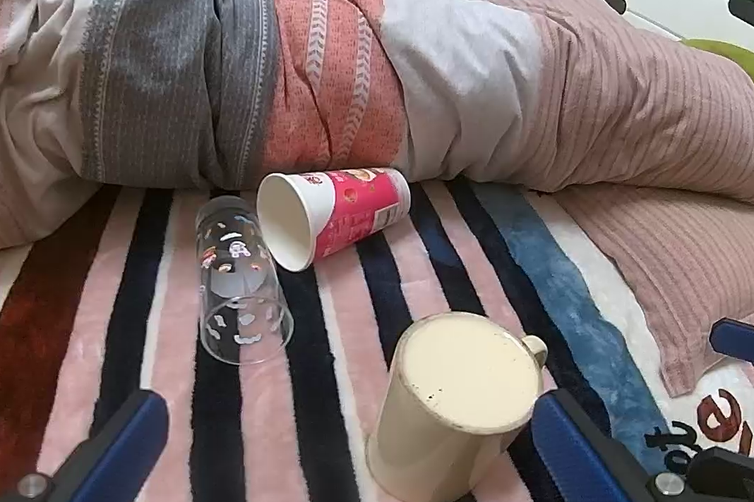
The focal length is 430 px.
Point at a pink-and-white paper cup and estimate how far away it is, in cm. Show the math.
Pixel: (311, 217)
Edges: (332, 171), (337, 251)
Span in the image = sqrt((337 - 332)^2 + (251 - 171)^2) = 80 px
Physical span: about 6.5 cm
Distance from the camera = focal length * physical span / span in the image = 430 * 6.5 / 80 = 34.9 cm
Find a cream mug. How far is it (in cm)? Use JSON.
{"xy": [464, 382], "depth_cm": 20.2}
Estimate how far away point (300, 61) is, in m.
0.339
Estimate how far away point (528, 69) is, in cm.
34.7
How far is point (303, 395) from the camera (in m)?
0.279
